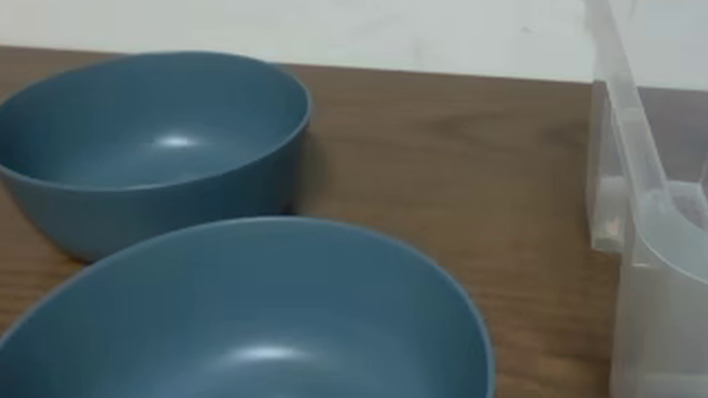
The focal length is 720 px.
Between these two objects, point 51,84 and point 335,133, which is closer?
point 51,84

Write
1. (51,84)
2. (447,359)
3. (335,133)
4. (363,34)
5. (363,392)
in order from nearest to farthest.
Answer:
(447,359) → (363,392) → (51,84) → (335,133) → (363,34)

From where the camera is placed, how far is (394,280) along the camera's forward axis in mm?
304

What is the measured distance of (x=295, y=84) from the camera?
17.13 inches

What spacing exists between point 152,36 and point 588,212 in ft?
1.348

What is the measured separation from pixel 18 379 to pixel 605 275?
0.275 metres

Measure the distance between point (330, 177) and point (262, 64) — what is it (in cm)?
8.2

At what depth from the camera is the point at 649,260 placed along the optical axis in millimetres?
193

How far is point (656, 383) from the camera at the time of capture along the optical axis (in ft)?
0.721

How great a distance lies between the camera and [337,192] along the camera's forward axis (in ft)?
1.506

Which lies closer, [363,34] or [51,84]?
[51,84]

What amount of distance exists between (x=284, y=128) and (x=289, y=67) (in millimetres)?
189

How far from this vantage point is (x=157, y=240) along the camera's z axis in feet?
1.013

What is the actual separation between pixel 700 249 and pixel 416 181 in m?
0.292

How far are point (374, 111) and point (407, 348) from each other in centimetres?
28.3

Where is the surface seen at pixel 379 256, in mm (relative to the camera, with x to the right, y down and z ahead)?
(12, 24, 307)

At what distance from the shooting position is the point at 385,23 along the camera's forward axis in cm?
59.5

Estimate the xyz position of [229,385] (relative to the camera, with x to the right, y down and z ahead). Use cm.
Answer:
(-5.2, 8.0, 32.2)

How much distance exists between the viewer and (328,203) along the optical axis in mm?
450

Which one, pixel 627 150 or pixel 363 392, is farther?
pixel 363 392

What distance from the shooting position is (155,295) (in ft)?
1.024

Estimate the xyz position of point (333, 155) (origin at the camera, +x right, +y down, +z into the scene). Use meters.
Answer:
(-0.012, -0.030, 0.499)

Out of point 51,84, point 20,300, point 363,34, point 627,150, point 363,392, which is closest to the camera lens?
point 627,150
